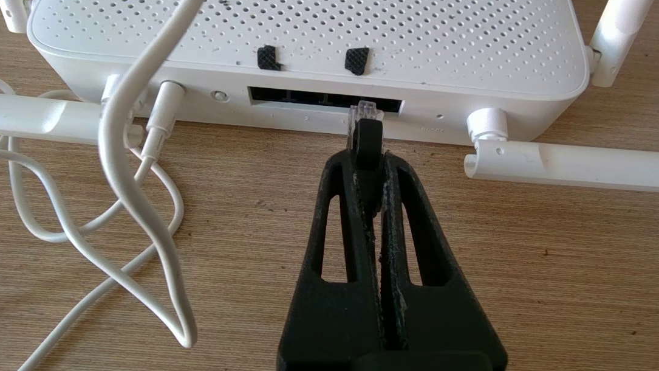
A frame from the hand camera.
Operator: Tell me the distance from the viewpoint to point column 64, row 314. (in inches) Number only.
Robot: 5.9
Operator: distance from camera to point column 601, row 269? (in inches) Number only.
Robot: 6.4
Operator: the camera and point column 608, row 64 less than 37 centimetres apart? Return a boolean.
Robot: true
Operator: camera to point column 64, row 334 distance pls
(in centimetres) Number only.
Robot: 14.7
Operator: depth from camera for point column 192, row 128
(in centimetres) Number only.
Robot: 18.9
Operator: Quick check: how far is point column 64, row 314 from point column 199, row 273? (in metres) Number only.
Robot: 0.051
